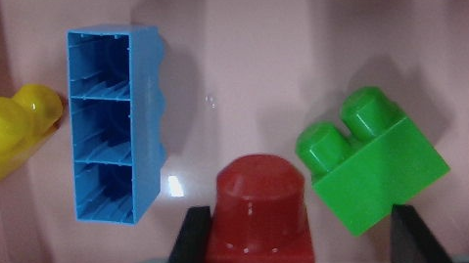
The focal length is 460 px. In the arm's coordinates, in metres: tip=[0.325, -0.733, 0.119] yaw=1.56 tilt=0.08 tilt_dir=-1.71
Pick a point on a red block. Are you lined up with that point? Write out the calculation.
Red block: pixel (260, 254)
Going straight down, the gripper lands at: (299, 228)
Offset right in the image: about -0.012 m
Offset up in the image: about 0.001 m
Image right, in the arm's axes = (cos(yaw), sin(yaw)) = (cos(1.56), sin(1.56)) = (0.011, 1.000)
Image up, in the arm's axes = (-sin(yaw), cos(yaw)) = (-1.000, 0.011)
Move = offset right * image right + offset up * image up = -0.012 * (0.011, 1.000) + 0.001 * (-1.000, 0.011) = (-0.001, -0.012) m
Target = tip + move = (0.325, -0.733) + (-0.001, -0.012) = (0.324, -0.745) m
Length of the move = sqrt((-0.001)^2 + (-0.012)^2) = 0.012 m
Lined up (within 0.02 m)? 0.012 < 0.02, so yes
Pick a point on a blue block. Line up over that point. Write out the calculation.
Blue block: pixel (115, 98)
Going straight down, the gripper lands at: (299, 228)
Offset right in the image: about -0.087 m
Offset up in the image: about 0.038 m
Image right, in the arm's axes = (cos(yaw), sin(yaw)) = (cos(1.56), sin(1.56)) = (0.011, 1.000)
Image up, in the arm's axes = (-sin(yaw), cos(yaw)) = (-1.000, 0.011)
Move = offset right * image right + offset up * image up = -0.087 * (0.011, 1.000) + 0.038 * (-1.000, 0.011) = (-0.039, -0.087) m
Target = tip + move = (0.325, -0.733) + (-0.039, -0.087) = (0.286, -0.820) m
Length of the move = sqrt((-0.039)^2 + (-0.087)^2) = 0.095 m
Lined up before the move (within 0.02 m)? 0.095 >= 0.02, so no
